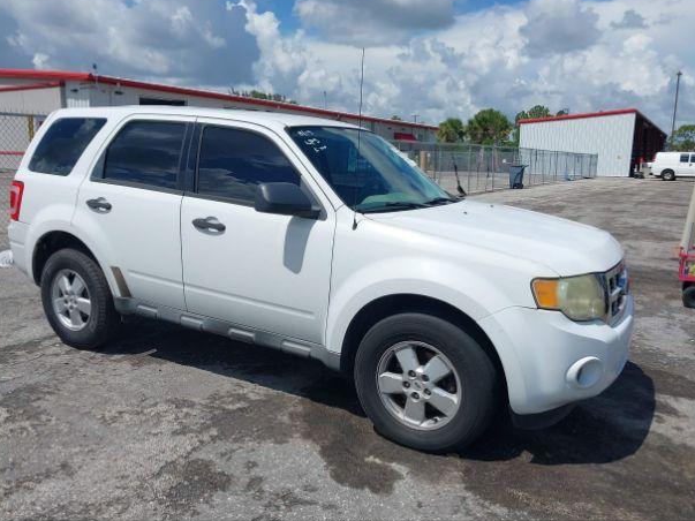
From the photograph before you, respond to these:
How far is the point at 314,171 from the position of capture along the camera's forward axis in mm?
3794

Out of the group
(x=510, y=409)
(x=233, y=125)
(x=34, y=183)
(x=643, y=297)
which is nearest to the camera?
(x=510, y=409)

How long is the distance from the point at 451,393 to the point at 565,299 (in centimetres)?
79

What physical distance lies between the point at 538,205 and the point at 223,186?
55.7ft

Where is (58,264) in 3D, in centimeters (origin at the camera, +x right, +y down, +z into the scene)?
(-225, 3, 482)

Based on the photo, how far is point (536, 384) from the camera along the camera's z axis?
3104 mm

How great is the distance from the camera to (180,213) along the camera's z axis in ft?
13.6

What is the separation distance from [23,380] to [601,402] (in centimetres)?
401

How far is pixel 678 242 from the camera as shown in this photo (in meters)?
12.0

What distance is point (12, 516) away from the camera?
2.80 m

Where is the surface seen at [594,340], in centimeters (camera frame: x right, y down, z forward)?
(125, 41, 314)

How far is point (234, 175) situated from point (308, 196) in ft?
2.10

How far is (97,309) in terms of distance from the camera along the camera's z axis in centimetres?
469

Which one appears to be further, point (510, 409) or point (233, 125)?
point (233, 125)

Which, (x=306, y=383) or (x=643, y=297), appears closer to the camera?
(x=306, y=383)

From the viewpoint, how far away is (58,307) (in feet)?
16.3

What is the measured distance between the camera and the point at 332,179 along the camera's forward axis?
3835mm

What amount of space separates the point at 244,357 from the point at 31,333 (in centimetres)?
197

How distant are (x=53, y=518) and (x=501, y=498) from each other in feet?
6.91

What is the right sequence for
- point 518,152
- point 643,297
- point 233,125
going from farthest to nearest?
point 518,152 > point 643,297 > point 233,125

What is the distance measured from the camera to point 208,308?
4172 millimetres

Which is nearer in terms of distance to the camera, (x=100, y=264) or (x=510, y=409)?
(x=510, y=409)

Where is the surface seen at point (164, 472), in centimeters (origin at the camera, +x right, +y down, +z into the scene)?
(-95, 109, 321)
